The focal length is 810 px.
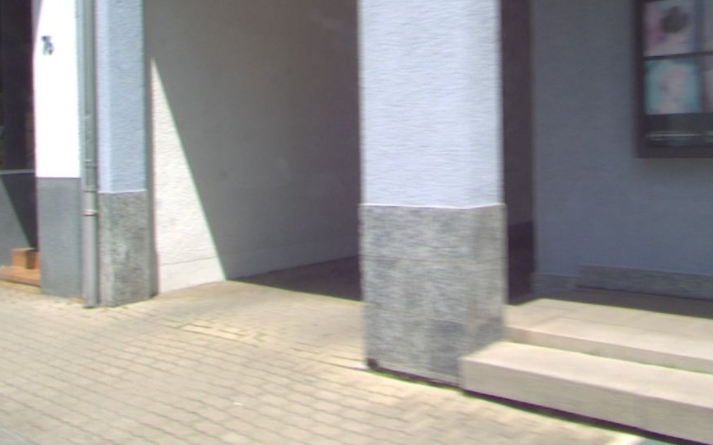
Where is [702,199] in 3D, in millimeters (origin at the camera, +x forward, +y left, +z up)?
(5270, -2311, 144)

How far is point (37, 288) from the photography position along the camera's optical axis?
819 centimetres

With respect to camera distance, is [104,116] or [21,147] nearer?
[104,116]

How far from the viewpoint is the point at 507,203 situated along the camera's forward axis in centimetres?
471

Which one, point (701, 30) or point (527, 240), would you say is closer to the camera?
point (701, 30)

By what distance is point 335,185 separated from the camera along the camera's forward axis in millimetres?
9818

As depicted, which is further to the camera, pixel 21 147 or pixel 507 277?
pixel 21 147

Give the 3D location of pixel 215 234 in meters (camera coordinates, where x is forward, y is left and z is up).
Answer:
(8.39, 1.42, -0.11)

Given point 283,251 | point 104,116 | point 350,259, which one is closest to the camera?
point 104,116

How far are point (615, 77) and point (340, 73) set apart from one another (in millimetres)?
4696

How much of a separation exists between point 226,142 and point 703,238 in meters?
4.91

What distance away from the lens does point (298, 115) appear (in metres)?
9.28

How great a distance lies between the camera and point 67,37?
24.7 ft

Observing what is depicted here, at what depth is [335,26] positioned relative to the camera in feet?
31.7

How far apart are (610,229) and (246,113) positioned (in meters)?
4.32

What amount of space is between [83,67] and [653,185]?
5.08 meters

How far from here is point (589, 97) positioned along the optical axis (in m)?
5.78

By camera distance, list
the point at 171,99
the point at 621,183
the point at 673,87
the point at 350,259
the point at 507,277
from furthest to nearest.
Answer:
the point at 350,259 → the point at 171,99 → the point at 621,183 → the point at 673,87 → the point at 507,277

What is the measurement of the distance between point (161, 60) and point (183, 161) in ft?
3.13

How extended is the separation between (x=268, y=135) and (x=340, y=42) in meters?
1.65

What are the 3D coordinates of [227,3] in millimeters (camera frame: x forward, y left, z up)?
(8326, 1334, 2178)

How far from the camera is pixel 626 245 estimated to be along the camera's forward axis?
18.6ft

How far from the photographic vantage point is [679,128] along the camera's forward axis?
17.0 ft
